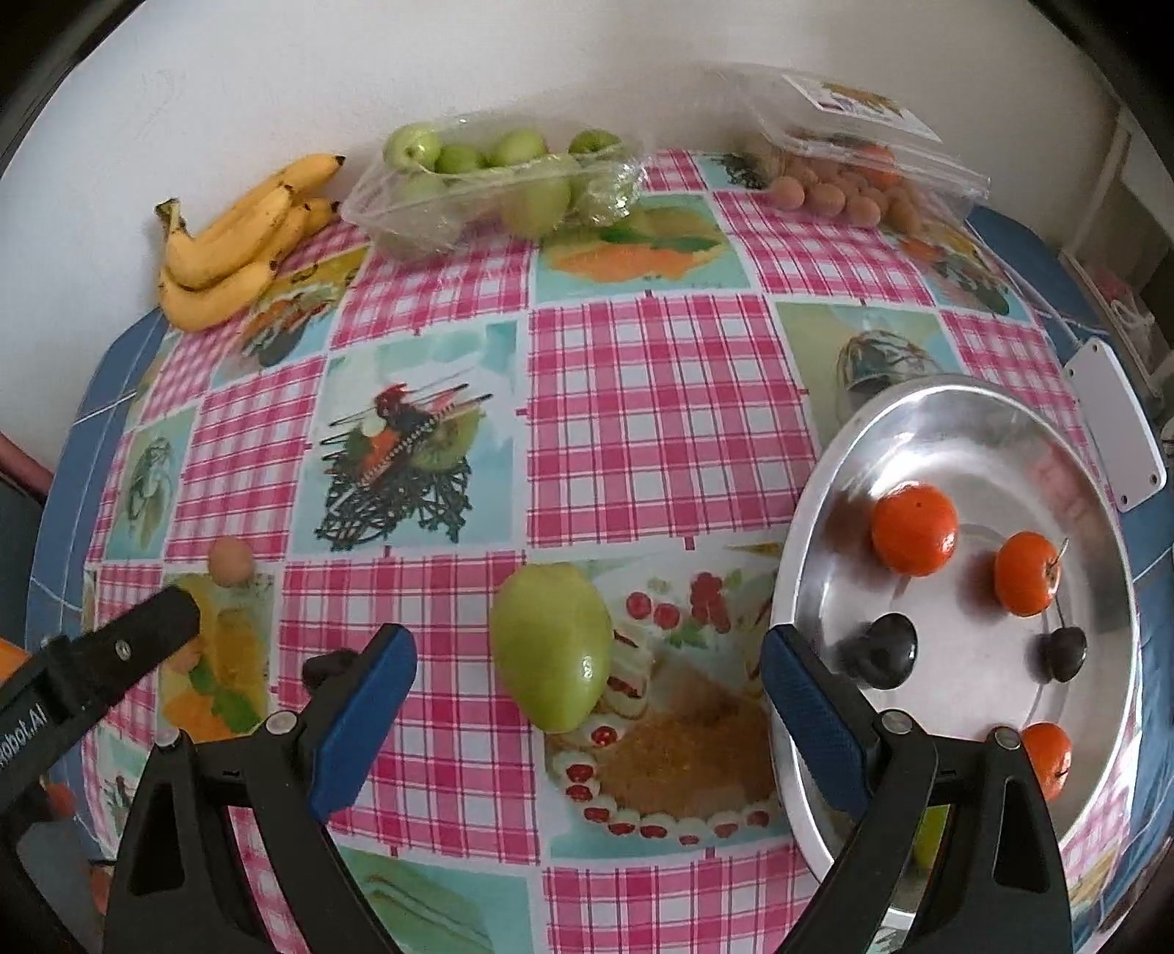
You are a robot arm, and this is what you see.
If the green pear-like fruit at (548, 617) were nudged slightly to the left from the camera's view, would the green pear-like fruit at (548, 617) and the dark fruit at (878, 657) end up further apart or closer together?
further apart
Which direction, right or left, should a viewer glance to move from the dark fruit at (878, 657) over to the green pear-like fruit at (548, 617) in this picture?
left
